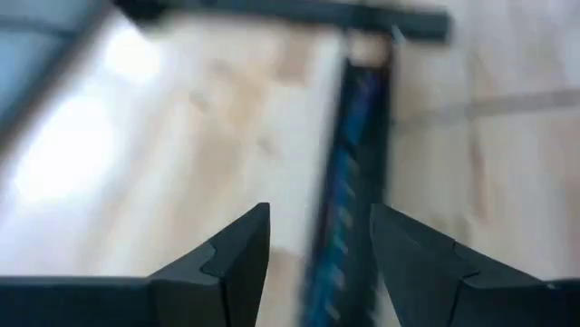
[INFO] foreground pick, the surface at column 548, row 162 vs the surface at column 249, row 293: the surface at column 249, row 293
[INFO] foreground pick, the surface at column 530, row 229 vs the surface at column 346, row 23: the surface at column 530, row 229
[INFO] point-to-point distance the surface at column 185, row 160–the surface at column 62, row 134: 0.145m
[INFO] viewer distance to the surface at column 62, row 134: 0.311m
[INFO] spatial distance the surface at column 249, row 293 to the surface at column 567, row 133: 0.338m
[INFO] estimated depth of the surface at column 567, row 133: 0.272m
[INFO] depth reading for the surface at column 185, row 160: 0.288m
